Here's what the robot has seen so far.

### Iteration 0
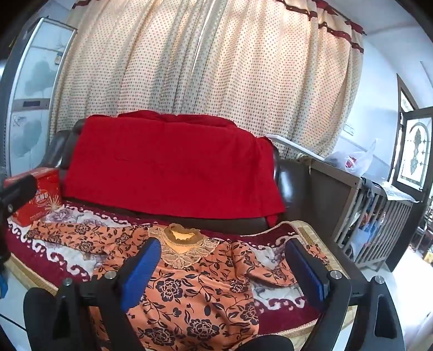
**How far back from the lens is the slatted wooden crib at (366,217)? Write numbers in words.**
Seventy centimetres.

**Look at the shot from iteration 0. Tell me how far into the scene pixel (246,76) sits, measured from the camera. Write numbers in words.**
One hundred three centimetres.


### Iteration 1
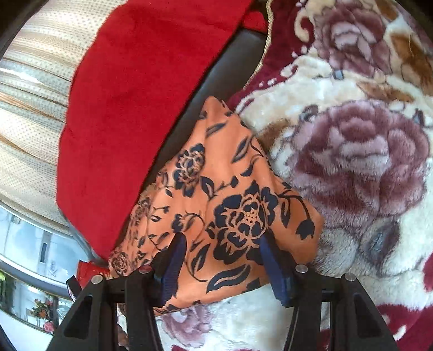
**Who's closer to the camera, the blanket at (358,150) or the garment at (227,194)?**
The blanket.

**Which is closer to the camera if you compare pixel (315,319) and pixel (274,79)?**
Pixel (315,319).

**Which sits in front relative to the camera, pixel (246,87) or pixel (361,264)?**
Pixel (361,264).

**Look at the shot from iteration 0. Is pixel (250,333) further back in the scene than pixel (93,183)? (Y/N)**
N.


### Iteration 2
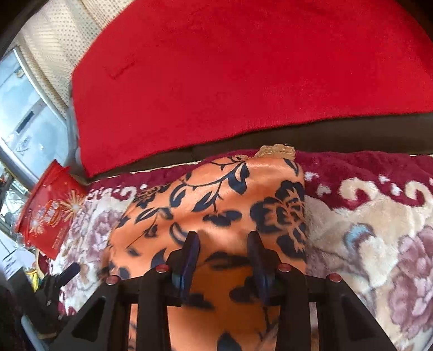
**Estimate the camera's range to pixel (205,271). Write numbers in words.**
Eleven centimetres.

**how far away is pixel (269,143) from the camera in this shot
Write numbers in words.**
Twenty-eight centimetres.

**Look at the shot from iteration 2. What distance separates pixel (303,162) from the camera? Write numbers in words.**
Twenty-three centimetres.

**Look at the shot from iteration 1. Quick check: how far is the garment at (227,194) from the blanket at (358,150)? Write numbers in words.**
Twelve centimetres.

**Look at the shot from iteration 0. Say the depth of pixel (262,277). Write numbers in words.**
Forty-one centimetres.

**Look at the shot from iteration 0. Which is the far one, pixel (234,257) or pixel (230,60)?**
Pixel (230,60).

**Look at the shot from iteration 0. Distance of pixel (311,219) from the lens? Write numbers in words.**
Eighty-five centimetres.

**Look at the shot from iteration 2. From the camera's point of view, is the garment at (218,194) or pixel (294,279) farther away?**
The garment at (218,194).

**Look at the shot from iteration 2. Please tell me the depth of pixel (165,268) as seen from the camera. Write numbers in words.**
Eight centimetres.

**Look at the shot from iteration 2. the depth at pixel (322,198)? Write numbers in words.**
Eighteen centimetres.

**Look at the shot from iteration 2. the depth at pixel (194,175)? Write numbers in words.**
Eighteen centimetres.

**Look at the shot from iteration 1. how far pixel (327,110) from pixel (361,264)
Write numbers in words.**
Thirteen centimetres.

